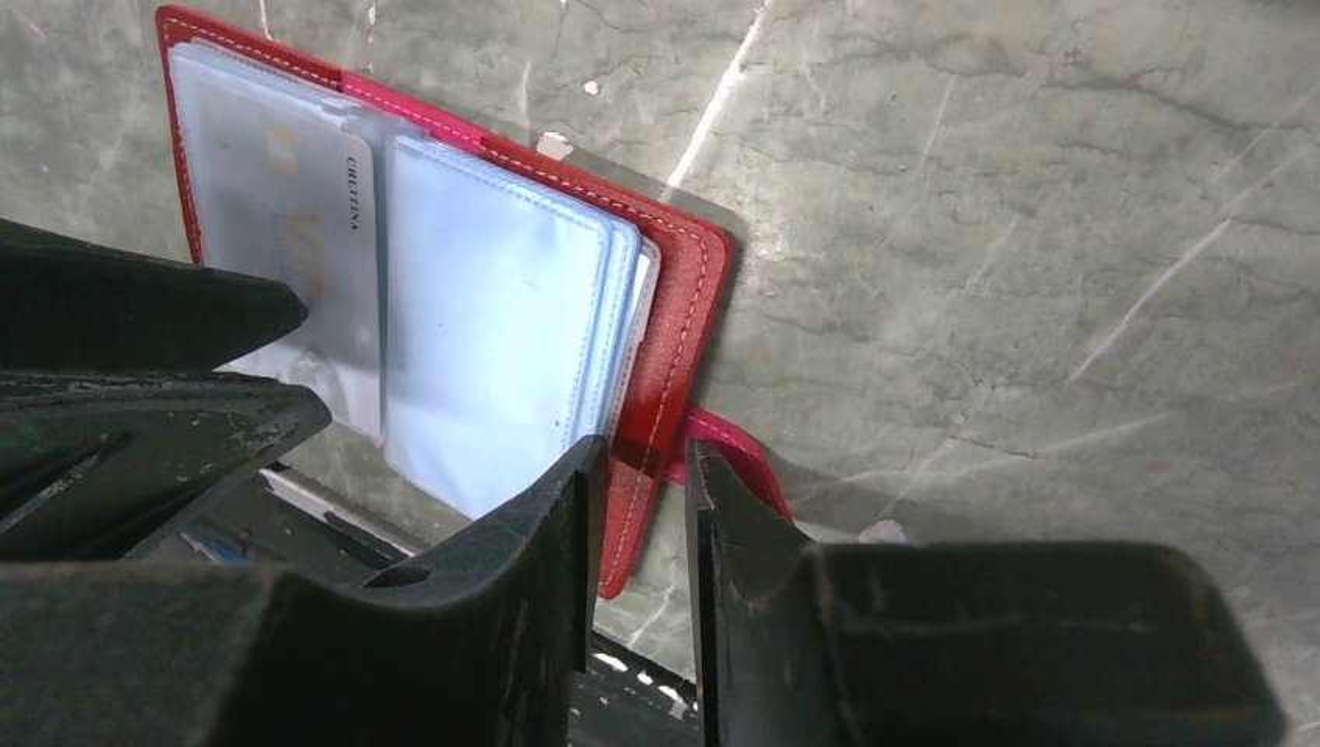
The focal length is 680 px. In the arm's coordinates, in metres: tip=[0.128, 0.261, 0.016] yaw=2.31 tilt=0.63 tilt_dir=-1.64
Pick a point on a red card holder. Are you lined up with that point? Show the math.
Red card holder: at (657, 420)
Spot straight below the gripper: (656, 444)
Gap right in the picture: about 0.000 m
Gap up in the picture: about 0.006 m
Picture right, in the arm's axes = (cos(yaw), sin(yaw)) = (cos(2.31), sin(2.31)) = (-0.674, 0.739)
Picture up, in the arm's axes = (-sin(yaw), cos(yaw)) = (-0.739, -0.674)
Move = gap right * picture right + gap up * picture up = 0.000 * (-0.674, 0.739) + 0.006 * (-0.739, -0.674) = (-0.004, -0.004) m
New position = tip + move = (0.128, 0.261) + (-0.004, -0.004) = (0.124, 0.257) m
Distance to move = sqrt((-0.004)^2 + (-0.004)^2) = 0.006 m
Lined up (within 0.02 m)? 0.006 < 0.02, so yes
